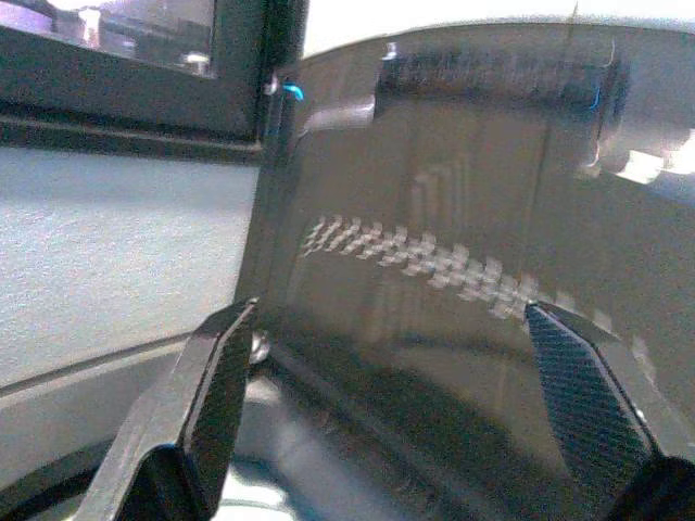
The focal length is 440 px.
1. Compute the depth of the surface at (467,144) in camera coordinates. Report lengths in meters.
0.259 meters
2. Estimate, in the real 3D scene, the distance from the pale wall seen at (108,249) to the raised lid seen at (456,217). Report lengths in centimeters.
42.8 centimeters
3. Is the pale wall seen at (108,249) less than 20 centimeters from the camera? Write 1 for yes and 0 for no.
0
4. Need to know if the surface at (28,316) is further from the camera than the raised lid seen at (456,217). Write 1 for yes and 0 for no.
1
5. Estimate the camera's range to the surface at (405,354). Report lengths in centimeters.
28.3 centimeters
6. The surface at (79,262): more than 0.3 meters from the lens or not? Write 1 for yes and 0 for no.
1
